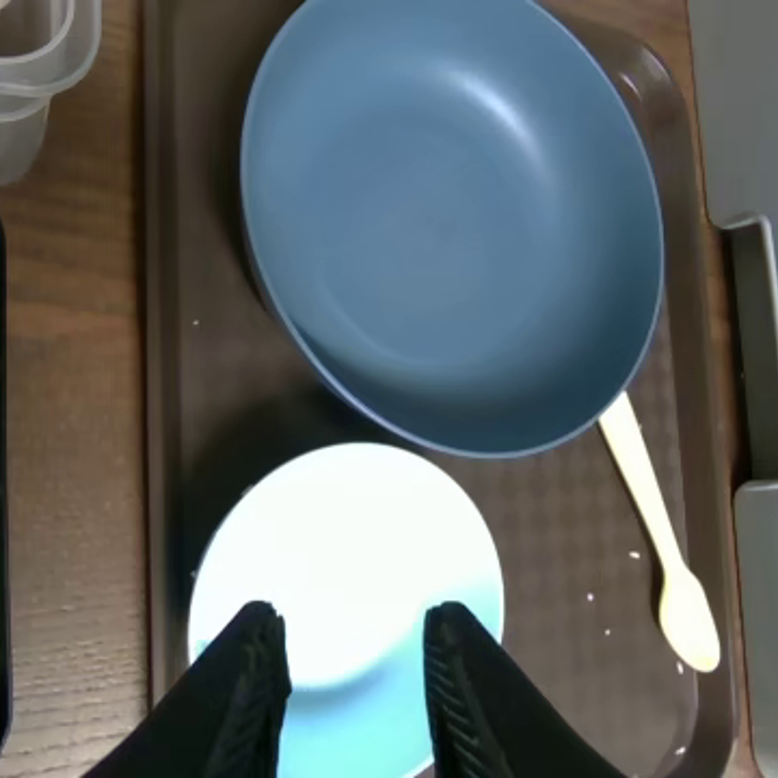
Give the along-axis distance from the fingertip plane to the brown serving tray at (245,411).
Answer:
Still 17.7 centimeters.
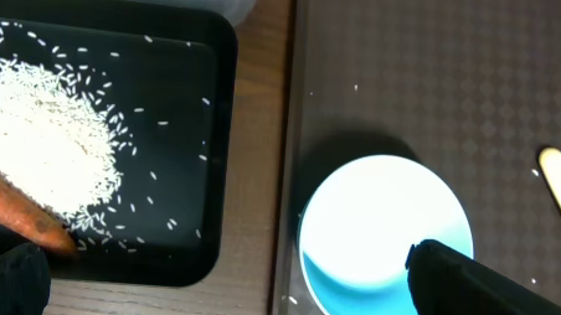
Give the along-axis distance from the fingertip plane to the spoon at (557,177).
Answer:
Still 20.5 centimeters.
